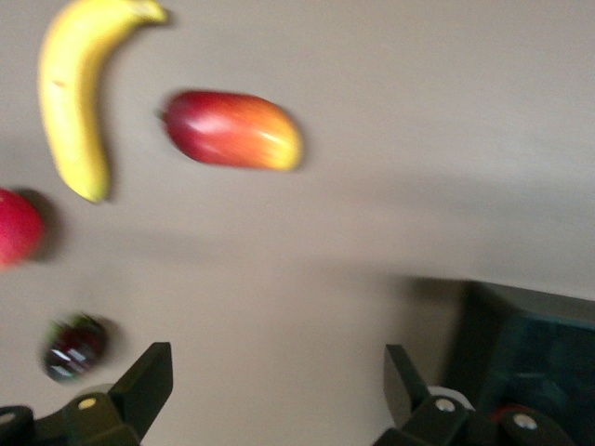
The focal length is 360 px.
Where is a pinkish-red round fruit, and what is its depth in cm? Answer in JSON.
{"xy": [14, 228], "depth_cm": 32.6}
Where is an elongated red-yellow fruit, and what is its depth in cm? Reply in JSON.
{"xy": [233, 130], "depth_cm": 29.3}
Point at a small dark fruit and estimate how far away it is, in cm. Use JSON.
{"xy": [72, 347], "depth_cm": 35.0}
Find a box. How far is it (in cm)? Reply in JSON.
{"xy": [530, 344], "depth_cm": 36.8}
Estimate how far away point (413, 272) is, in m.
0.361
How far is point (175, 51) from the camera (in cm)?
33.3
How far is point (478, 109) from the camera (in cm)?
32.8
